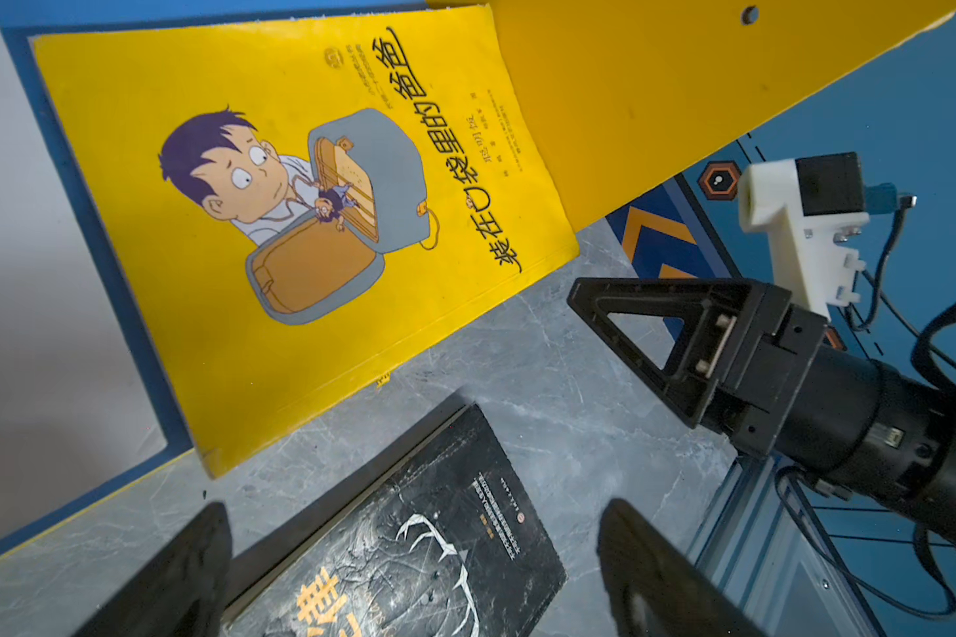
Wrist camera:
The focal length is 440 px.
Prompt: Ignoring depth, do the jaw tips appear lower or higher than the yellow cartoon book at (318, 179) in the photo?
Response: lower

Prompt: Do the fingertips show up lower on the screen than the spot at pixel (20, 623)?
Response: no

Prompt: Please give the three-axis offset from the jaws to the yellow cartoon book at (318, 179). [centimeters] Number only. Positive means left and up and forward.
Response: (+3.8, +4.0, +11.6)

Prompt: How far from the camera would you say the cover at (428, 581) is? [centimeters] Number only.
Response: 29.5

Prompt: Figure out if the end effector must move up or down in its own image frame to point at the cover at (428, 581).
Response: down

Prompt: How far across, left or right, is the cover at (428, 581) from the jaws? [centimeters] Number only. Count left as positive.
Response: -0.9

